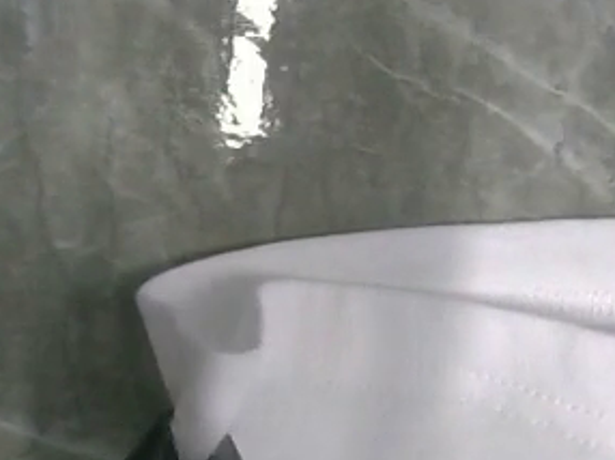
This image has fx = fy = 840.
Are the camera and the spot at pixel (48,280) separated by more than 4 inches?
Yes.
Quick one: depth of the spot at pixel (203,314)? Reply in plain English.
Measured from the camera, the spot at pixel (203,314) is 14.8 centimeters away.
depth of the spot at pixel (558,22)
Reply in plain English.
The estimated depth of the spot at pixel (558,22) from the camera is 15.6 centimeters.
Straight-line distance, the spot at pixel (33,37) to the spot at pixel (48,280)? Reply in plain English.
The 3D distance between the spot at pixel (33,37) and the spot at pixel (48,280) comes to 4.0 centimeters.
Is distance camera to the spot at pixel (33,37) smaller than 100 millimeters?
No.
